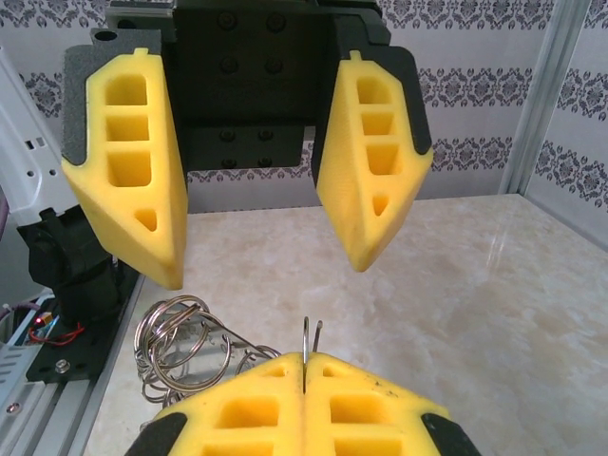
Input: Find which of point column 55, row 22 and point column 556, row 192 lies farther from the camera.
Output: point column 556, row 192
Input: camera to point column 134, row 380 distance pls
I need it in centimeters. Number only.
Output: 37.5
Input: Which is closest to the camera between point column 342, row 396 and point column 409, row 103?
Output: point column 342, row 396
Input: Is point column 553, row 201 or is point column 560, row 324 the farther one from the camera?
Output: point column 553, row 201
